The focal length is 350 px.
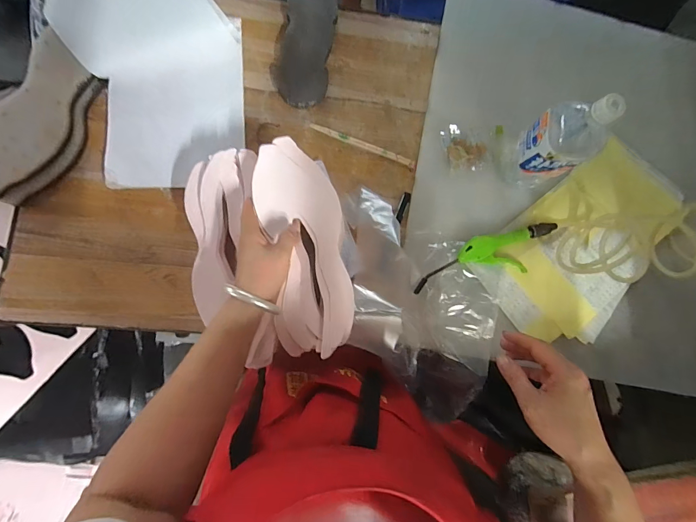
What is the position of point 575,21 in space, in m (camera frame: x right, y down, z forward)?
(0.448, -0.471, 0.645)

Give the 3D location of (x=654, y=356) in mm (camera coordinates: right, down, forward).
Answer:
(511, 158, 566)

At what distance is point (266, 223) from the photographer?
440 millimetres

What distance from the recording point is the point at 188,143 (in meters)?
0.57

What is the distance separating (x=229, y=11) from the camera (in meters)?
0.59

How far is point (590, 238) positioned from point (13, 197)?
2.992ft

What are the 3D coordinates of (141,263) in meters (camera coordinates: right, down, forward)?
(-0.324, 0.002, 0.565)

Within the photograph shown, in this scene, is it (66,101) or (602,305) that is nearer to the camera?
(66,101)

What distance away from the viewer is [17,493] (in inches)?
38.75

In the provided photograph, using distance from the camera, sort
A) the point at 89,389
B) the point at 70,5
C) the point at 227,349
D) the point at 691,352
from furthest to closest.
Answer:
1. the point at 89,389
2. the point at 691,352
3. the point at 70,5
4. the point at 227,349

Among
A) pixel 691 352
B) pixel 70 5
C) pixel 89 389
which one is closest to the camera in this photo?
pixel 70 5

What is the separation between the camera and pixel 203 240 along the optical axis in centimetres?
46.5

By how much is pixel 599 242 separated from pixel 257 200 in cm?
54.4

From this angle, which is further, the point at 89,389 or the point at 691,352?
the point at 89,389

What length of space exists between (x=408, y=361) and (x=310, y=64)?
1.680 feet

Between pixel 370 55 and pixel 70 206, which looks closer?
pixel 70 206

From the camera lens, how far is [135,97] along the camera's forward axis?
0.56 meters

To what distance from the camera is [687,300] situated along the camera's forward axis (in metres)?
0.57

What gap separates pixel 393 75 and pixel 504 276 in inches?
16.02

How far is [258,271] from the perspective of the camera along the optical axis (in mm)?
378

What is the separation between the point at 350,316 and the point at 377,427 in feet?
0.46

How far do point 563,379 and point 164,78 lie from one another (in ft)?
2.23

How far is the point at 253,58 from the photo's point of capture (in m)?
0.60
